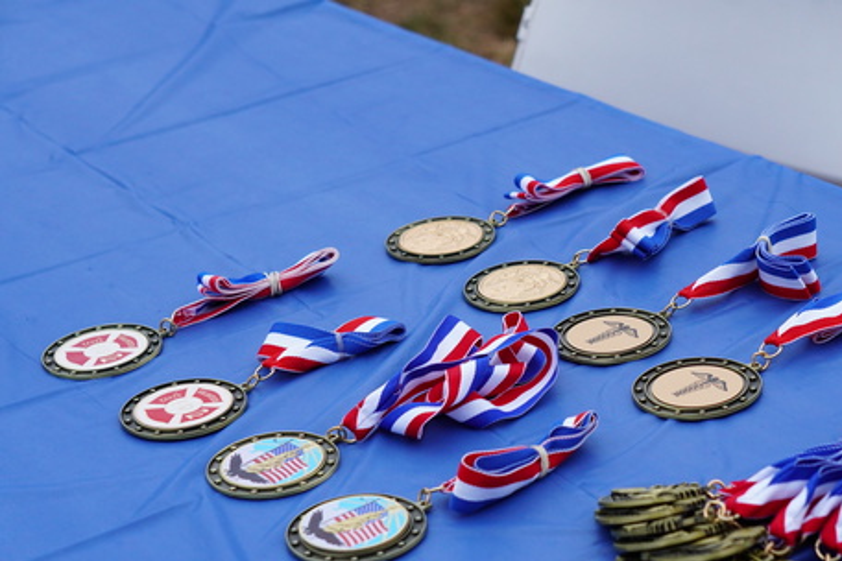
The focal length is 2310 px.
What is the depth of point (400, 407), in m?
1.10
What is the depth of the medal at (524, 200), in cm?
132.0
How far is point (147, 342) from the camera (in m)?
1.22
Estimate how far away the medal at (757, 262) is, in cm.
118.5
